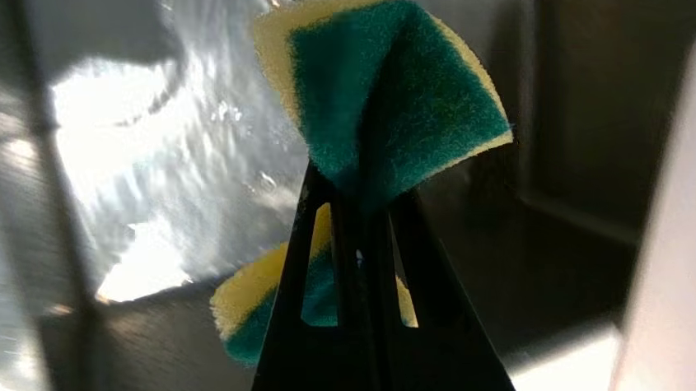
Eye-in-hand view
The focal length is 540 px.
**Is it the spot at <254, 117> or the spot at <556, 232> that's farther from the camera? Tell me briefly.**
The spot at <556, 232> is deeper.

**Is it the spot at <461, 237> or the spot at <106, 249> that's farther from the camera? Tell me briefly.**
The spot at <461, 237> is deeper.

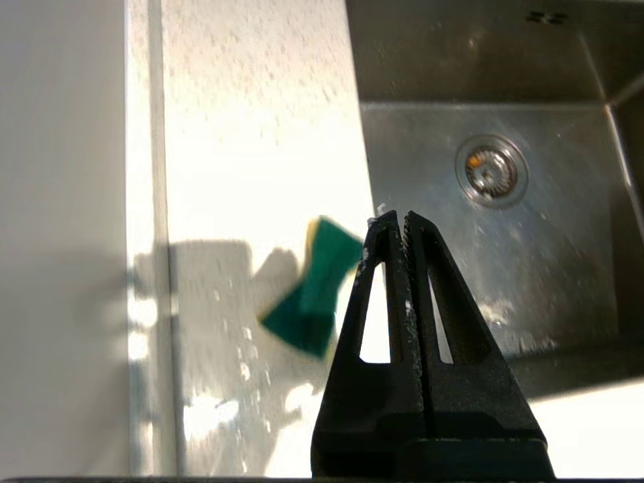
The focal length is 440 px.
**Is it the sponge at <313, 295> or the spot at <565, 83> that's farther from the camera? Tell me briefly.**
The spot at <565, 83> is deeper.

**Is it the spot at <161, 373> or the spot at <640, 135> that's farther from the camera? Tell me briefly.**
The spot at <640, 135> is deeper.

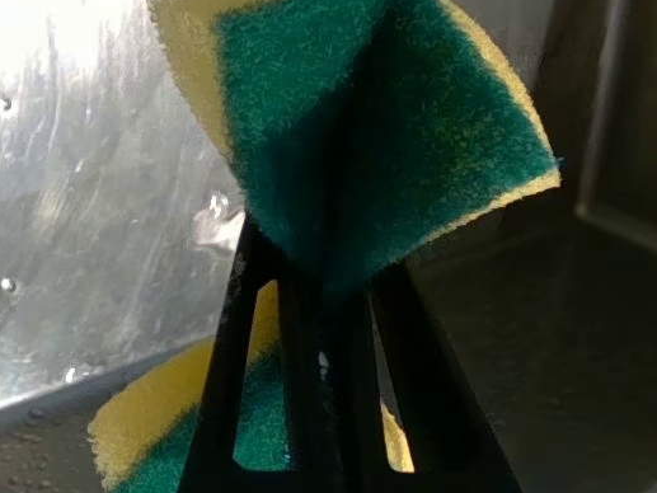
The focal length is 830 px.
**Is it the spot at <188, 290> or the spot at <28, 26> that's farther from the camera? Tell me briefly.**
The spot at <188, 290> is deeper.

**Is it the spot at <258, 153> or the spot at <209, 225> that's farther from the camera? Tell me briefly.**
The spot at <209, 225> is deeper.

